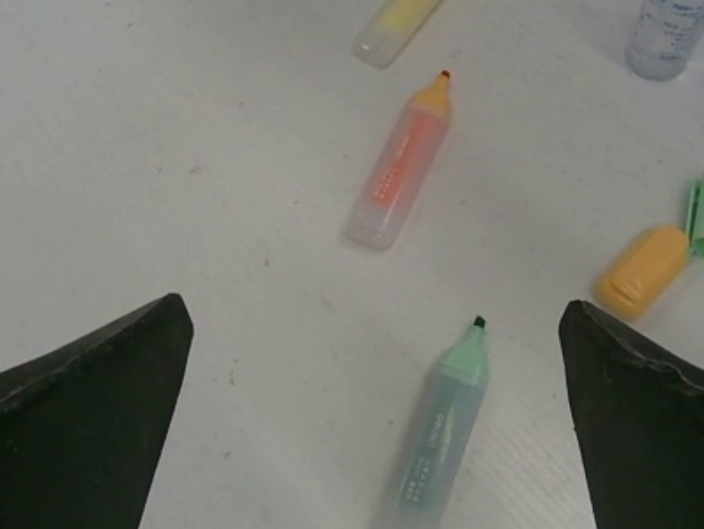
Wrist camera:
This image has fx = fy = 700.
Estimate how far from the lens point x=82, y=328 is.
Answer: 33.8 cm
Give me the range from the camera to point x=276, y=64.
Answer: 38.1 cm
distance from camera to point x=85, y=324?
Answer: 33.8 cm
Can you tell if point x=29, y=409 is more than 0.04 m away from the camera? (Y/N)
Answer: Y
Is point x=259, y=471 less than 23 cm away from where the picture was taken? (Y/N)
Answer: N
